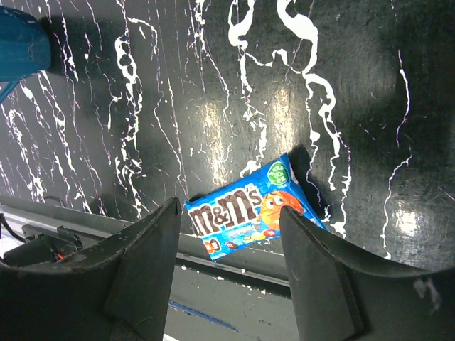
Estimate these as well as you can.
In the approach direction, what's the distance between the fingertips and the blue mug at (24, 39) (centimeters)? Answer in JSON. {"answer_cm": 21.6}
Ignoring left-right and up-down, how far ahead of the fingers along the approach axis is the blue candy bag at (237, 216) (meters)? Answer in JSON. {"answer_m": 0.036}
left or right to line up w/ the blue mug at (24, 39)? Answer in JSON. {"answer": "left"}
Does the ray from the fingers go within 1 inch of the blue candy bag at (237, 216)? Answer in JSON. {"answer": false}
